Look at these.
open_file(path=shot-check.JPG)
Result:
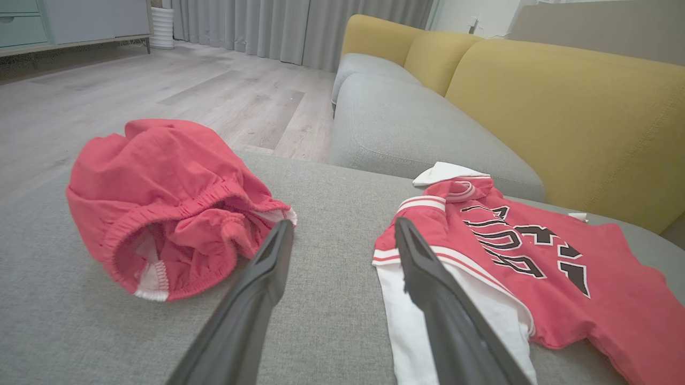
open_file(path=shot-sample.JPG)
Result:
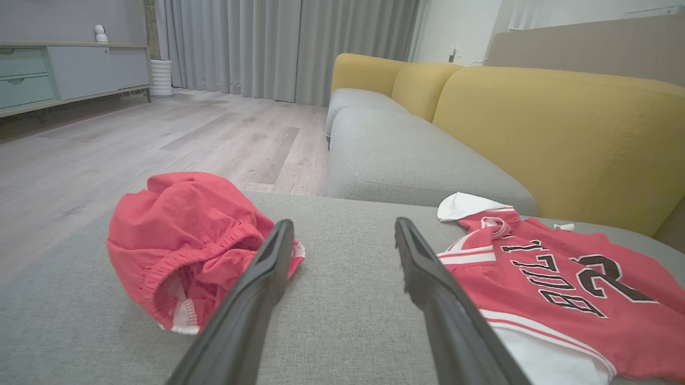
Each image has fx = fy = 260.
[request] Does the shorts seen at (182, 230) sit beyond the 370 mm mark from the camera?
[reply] no
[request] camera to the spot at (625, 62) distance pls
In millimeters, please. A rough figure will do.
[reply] ~834 mm
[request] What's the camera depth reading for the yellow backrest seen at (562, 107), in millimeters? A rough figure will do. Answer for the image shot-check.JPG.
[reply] ~732 mm
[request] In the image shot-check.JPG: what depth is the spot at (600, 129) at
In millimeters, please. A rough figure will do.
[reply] ~613 mm
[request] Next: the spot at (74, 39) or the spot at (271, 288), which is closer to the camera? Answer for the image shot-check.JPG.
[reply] the spot at (271, 288)
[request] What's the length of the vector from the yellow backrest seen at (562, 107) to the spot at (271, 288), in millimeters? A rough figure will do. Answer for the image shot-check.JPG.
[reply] ~974 mm
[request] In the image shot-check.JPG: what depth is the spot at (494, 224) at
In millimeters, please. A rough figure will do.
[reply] ~323 mm
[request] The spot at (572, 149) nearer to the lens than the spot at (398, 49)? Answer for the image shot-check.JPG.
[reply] yes
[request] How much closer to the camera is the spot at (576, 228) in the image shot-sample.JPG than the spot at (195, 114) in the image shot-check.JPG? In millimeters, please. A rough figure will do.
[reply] 918 mm
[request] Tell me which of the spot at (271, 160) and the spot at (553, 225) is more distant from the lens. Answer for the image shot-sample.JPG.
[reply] the spot at (271, 160)
